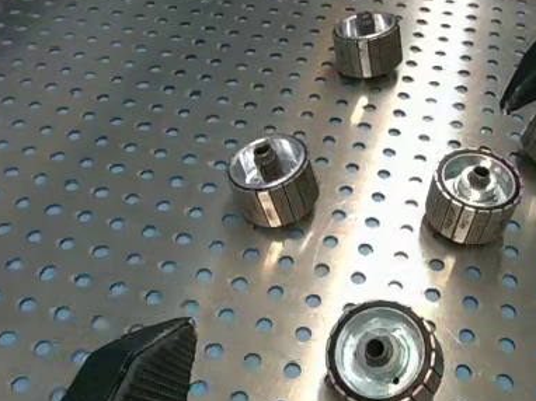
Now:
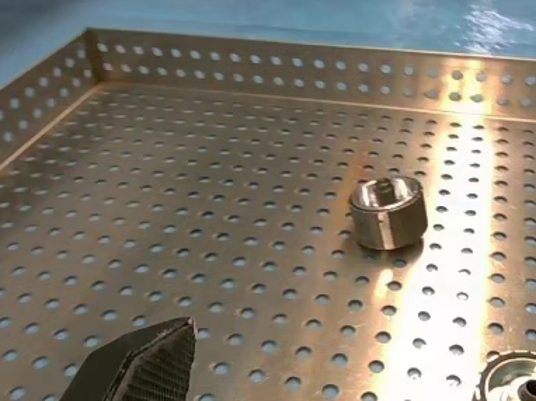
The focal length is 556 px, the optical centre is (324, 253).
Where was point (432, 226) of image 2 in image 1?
[406, 62]
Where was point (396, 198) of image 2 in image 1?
[375, 30]
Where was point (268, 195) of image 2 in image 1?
[256, 29]
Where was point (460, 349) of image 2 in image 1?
[423, 160]
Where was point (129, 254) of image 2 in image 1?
[128, 73]
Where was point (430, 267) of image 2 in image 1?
[401, 95]
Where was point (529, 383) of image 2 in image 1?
[477, 171]
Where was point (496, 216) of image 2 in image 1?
[462, 57]
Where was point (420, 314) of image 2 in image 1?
[390, 133]
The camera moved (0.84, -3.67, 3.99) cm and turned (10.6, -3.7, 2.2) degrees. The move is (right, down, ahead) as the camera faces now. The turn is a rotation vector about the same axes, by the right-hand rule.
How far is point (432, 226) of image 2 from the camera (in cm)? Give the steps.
Same point in image 1: (406, 62)
Lens distortion: small
Without the rotation = (406, 62) rotated by (-10.6, 3.7, -2.2) degrees = (433, 166)
Parallax in y = 166 - 226 = -60 px
Pixels from centre = 166 - 253 = -87 px
Depth = (focal length × move down - pixels from centre × move ahead) / parallax = (556 × (-3.67) - (-87) × 3.99) / (-60) = (-2040.52 - (-347.13)) / (-60) = -1693.39 / (-60) = 28.2 cm
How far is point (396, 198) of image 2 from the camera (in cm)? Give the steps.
Same point in image 1: (375, 30)
Lens distortion: small
Without the rotation = (375, 30) rotated by (-10.6, 3.7, -2.2) degrees = (401, 139)
Parallax in y = 139 - 198 = -59 px
Pixels from centre = 139 - 253 = -114 px
Depth = (focal length × move down - pixels from centre × move ahead) / parallax = (556 × (-3.67) - (-114) × 3.99) / (-59) = (-2040.52 - (-454.86)) / (-59) = -1585.66 / (-59) = 26.9 cm
